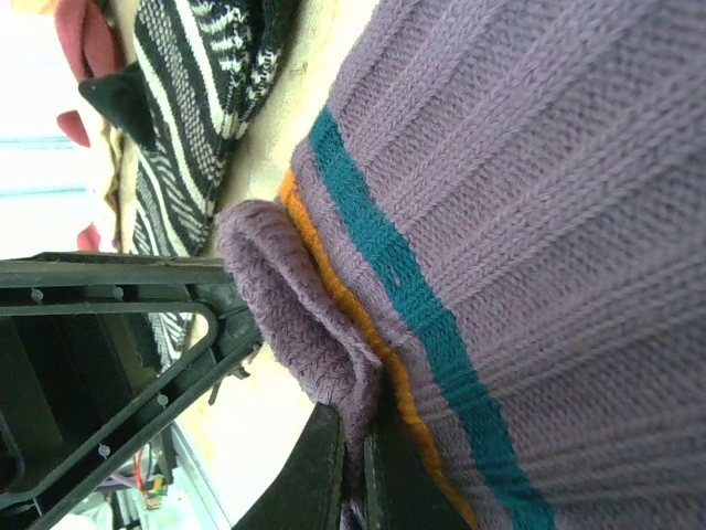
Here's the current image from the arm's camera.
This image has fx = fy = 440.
How much distance separates the camera from point x=446, y=424?
Options: 6.9 centimeters | 24.3 centimeters | 13.0 centimeters
6.9 centimeters
Which object, point x=18, y=224 or point x=383, y=267, has more distance to the camera?
Options: point x=18, y=224 | point x=383, y=267
point x=18, y=224
camera to point x=84, y=416 longer than camera to point x=158, y=192?
Options: Yes | No
No
please estimate depth for point x=252, y=484
Options: 20.4 centimeters | 42.6 centimeters
20.4 centimeters
